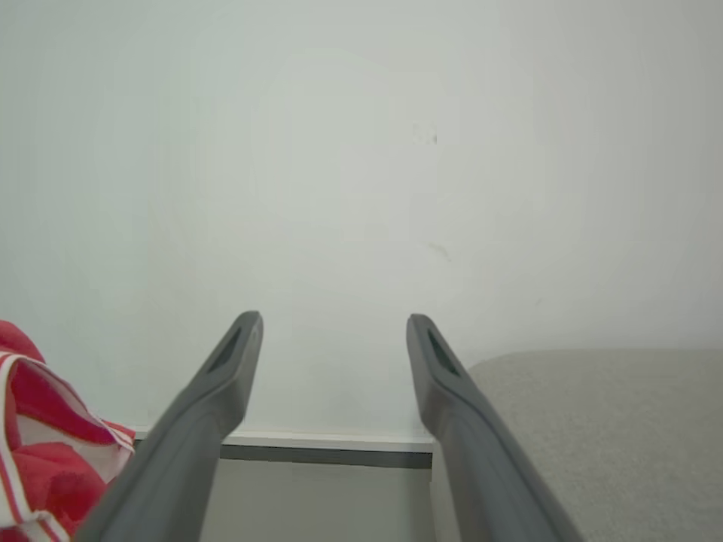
How far apart, point to point, are the spot at pixel x=670, y=499 and the spot at pixel x=493, y=500 in cm? Answer in a sentence.
=> It comes to 30.0 cm.
How far apart, point to point, are the spot at pixel x=416, y=148 and the spot at pixel x=326, y=68 in cm? Answer in a sentence.
=> It comes to 16.0 cm.
How far apart, point to point, are the spot at pixel x=404, y=132 and the spot at pixel x=639, y=225 in cm? Answer in a sentence.
=> It comes to 35.8 cm.
What's the depth to the spot at pixel x=404, y=132 in cm? Tell me briefly.
=> 51.9 cm or so.
